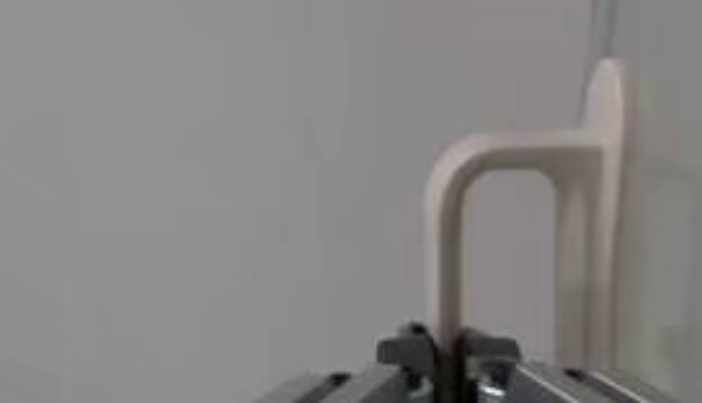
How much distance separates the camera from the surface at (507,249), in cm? 54.5 cm.
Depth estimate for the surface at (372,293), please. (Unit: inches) 21.7 in.
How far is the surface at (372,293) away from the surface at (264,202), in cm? 9.0 cm.
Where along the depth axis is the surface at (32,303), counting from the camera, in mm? 568 mm.
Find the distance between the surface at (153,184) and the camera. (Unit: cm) 54.7 cm.
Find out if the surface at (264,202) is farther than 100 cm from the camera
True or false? False.
